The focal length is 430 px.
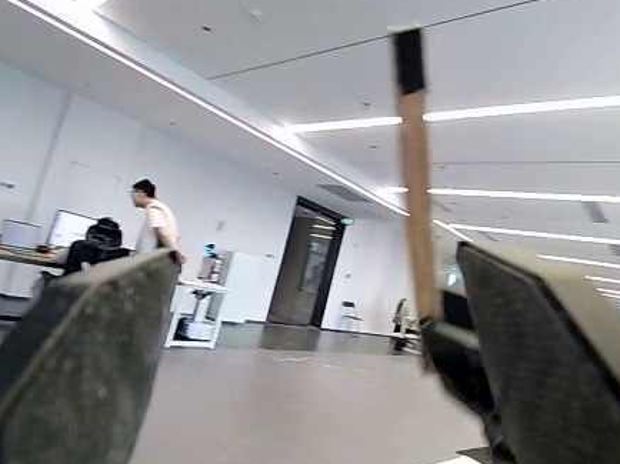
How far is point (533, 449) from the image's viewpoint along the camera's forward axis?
0.228 ft

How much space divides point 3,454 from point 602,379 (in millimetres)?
72

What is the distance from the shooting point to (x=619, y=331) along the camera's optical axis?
0.200 feet

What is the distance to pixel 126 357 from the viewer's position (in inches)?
2.84

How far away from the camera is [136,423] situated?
0.08 metres

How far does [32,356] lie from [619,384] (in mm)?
72

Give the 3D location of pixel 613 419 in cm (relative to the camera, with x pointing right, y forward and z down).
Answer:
(3.7, 5.4, 2.3)

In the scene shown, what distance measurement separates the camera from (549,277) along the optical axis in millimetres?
70

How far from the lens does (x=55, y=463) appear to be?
56mm

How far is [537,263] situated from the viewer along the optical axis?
75mm

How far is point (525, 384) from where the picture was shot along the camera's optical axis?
2.81 inches

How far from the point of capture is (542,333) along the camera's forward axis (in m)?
0.07

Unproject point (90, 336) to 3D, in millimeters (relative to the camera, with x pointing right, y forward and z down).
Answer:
(-32, 62, 15)

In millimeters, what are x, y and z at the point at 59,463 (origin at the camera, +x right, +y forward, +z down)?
(-33, 56, 31)

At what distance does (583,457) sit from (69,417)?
0.07m
